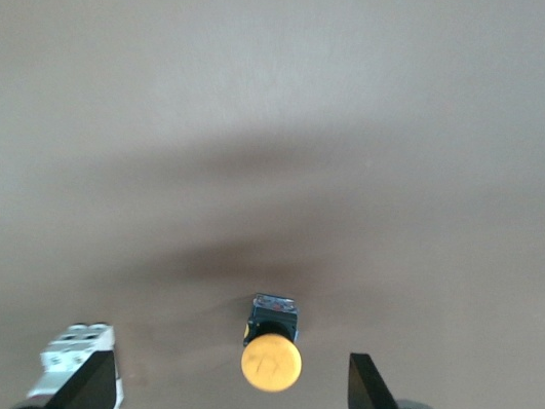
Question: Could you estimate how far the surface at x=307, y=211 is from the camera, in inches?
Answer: 12.0 inches

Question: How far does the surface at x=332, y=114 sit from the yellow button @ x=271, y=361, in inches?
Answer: 6.9 inches

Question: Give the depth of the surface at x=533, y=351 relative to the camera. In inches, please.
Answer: 13.3 inches

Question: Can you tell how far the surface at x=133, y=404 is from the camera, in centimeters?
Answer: 33.4 centimeters

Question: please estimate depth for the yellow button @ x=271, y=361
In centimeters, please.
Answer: 24.6 centimeters

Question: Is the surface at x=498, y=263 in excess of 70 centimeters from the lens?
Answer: no

